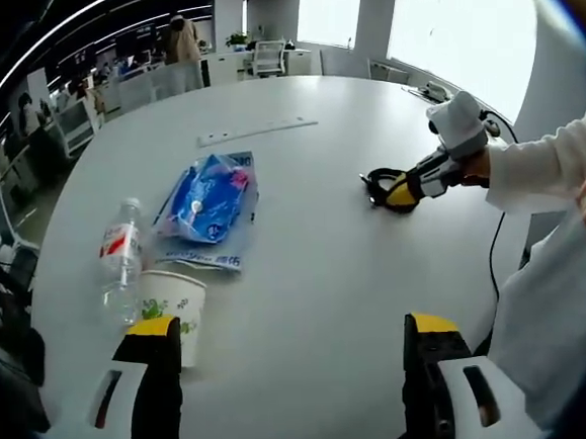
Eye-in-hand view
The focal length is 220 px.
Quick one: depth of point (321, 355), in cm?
Around 17.5 cm.
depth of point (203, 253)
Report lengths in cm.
Around 23.1 cm.
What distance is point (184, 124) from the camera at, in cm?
Around 49.1 cm.
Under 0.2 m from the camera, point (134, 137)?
No.
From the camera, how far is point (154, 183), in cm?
Around 32.7 cm.
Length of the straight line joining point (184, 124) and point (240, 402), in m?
Around 0.607 m.
